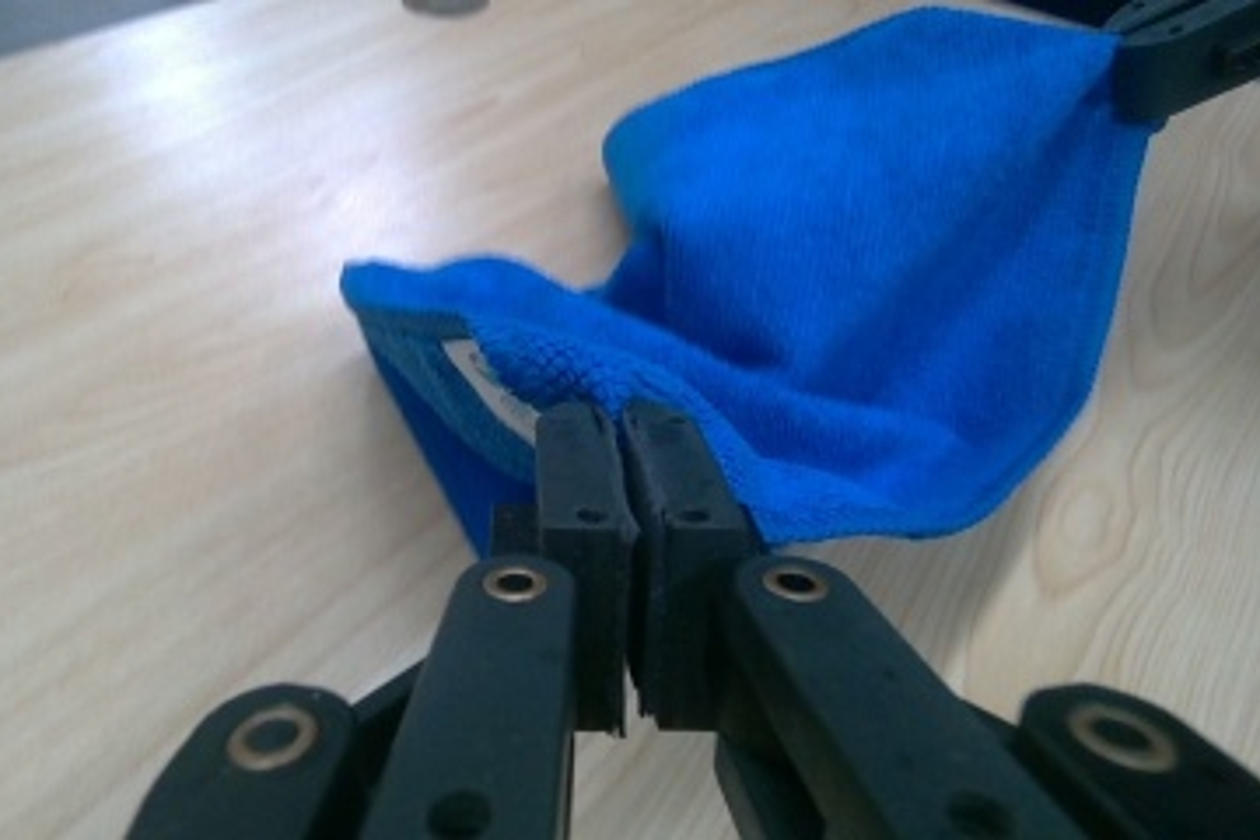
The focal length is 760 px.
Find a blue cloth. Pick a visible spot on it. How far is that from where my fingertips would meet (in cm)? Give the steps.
Where the fingertips would meet: at (597, 470), depth ≈ 11.4 cm
Blue cloth: at (855, 302), depth ≈ 20.3 cm
Forward = object depth − fingertip depth = 20.3 − 11.4 = 8.9 cm
Right of the fingertips ≈ 7.7 cm
Down from the fingertips ≈ -3.9 cm
Straight-line distance = √(forward² + right² + down²) = √(8.9² + 7.7² + (-3.9)²) = 12.4 cm
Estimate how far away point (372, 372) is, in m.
0.234
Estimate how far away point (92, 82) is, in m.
0.347
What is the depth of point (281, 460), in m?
0.211
